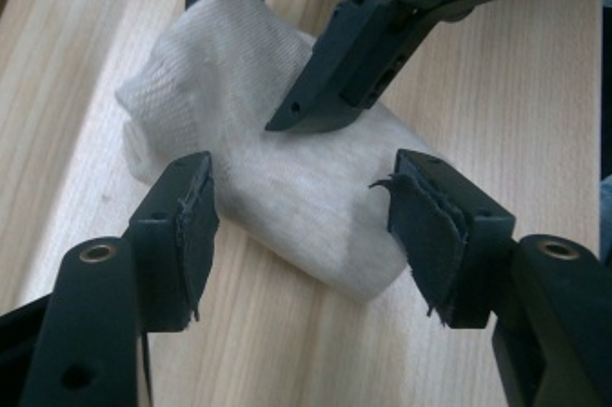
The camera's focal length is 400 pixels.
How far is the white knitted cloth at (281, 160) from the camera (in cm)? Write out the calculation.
Actual span ~ 8.0 cm
Edge pixels: (154, 46), (402, 269)
Span in the image = sqrt((402 - 154)**2 + (269 - 46)**2) = 334 px
Depth = focal length * actual span / span in the image = 400 * 8.0 / 334 = 9.6 cm
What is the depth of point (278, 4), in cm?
14.8
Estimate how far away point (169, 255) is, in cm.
7.0
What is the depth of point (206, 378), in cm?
11.7
